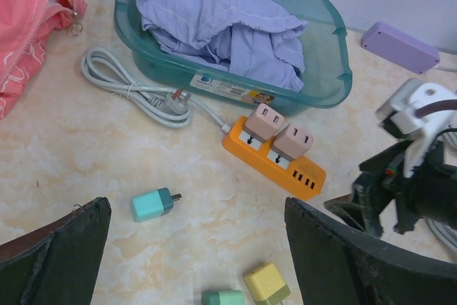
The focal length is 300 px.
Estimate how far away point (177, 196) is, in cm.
37.4
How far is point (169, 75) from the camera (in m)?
0.429
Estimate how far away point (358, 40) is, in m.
0.648
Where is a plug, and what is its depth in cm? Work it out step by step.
Position in the image: (151, 205)
Edges: (132, 211), (180, 196)
Size in the image = sqrt((180 - 132)**2 + (211 - 196)**2) = 50 px
Real size ~ 6.3 cm
Distance from the camera = focal length * real size / size in the image = 300 * 6.3 / 50 = 37.8 cm
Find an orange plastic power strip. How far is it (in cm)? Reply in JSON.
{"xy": [301, 178], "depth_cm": 43.5}
